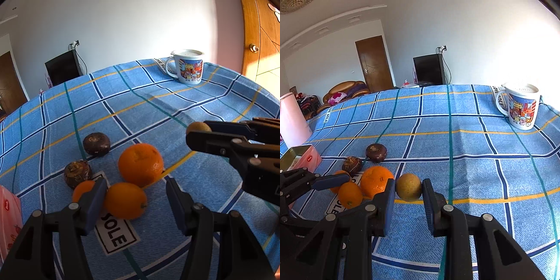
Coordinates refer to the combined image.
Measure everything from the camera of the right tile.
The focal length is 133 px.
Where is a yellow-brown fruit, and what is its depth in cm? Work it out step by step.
Location: (409, 186)
Endpoints: (407, 172), (409, 201)
Size in the image = sqrt((409 - 407)**2 + (201 - 172)**2) = 29 px
Physical size ~ 2.6 cm
Depth = focal length * physical size / size in the image = 133 * 2.6 / 29 = 11.9 cm
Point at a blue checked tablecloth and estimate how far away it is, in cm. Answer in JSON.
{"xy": [470, 172], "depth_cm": 16.8}
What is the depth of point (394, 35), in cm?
246.0
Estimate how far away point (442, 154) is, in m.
0.214
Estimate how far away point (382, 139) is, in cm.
29.2
